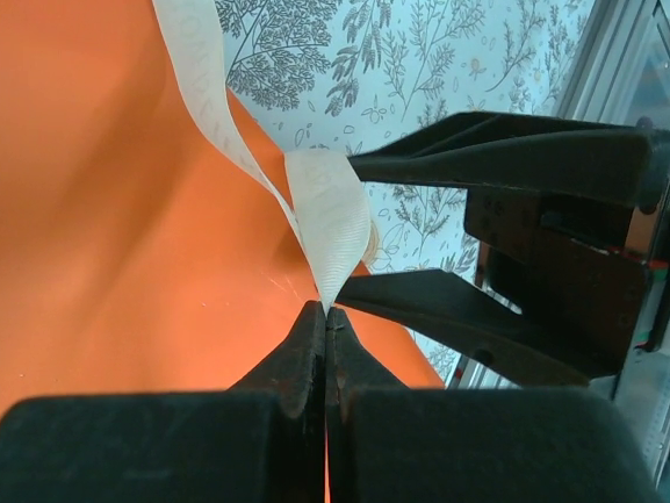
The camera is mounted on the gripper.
What's the depth of the spot at (55,86) in this frame (cm)? ~15.5 cm
Depth of the spot at (182,237) from the viewer (cm)? ~19.4 cm
Which of the spot at (451,361) or the spot at (146,74) is the shorter distance from the camera? The spot at (146,74)
depth from camera for the spot at (441,169)
[cm] ~17.3 cm
Tell me the distance between the camera and the spot at (76,310). [cm] ~17.1 cm
What depth does the camera see the spot at (178,224) at (cm)? ~19.2 cm
Give an estimate of the distance between the spot at (76,310) and the spot at (178,224). [cm] ~5.2 cm
